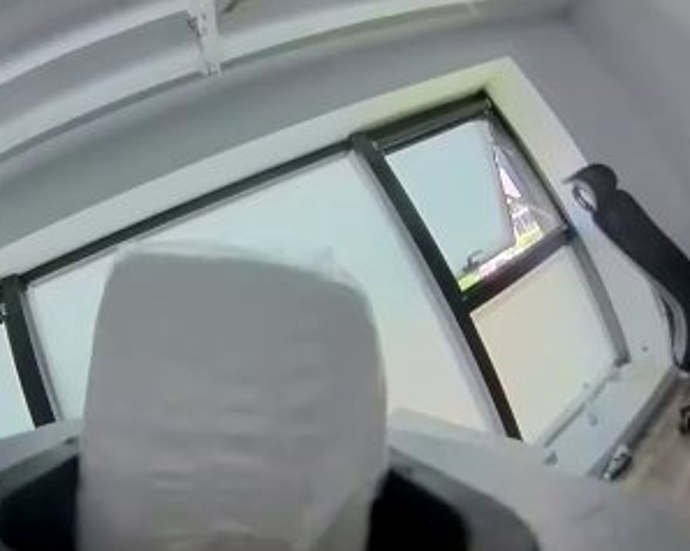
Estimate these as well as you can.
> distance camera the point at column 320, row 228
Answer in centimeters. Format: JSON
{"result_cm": 156.4}
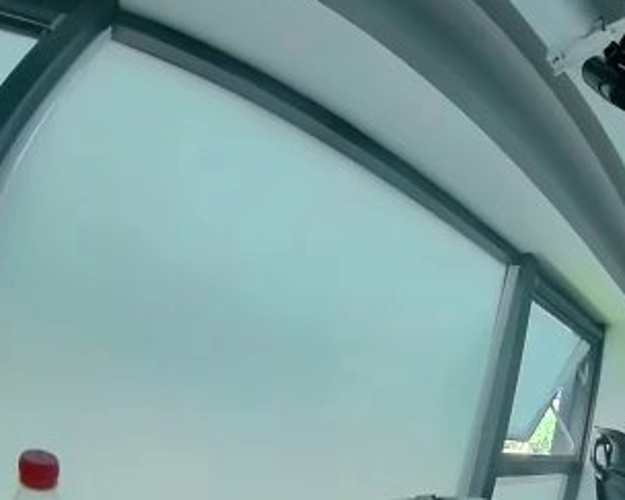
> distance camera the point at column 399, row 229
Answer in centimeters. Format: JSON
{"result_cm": 103.5}
